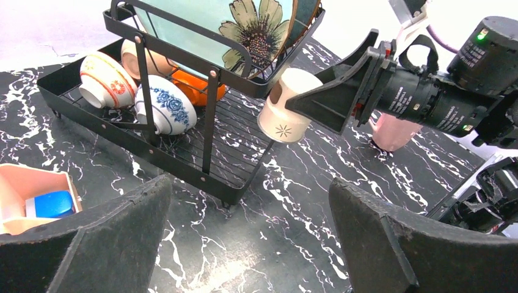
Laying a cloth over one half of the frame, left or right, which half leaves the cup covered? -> left
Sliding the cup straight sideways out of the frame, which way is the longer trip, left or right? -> right
